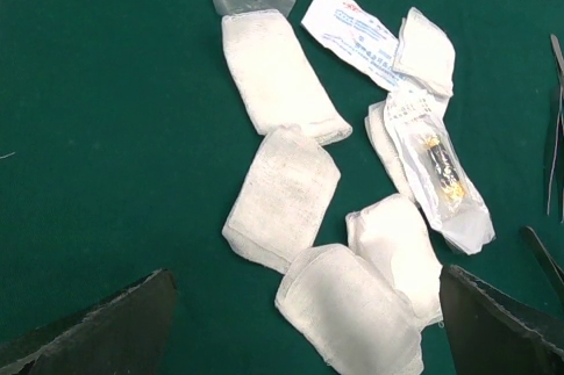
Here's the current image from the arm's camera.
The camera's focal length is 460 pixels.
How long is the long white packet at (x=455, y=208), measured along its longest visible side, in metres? About 0.114 m, I think.
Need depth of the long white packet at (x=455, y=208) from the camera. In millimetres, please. Looks like 287 mm.
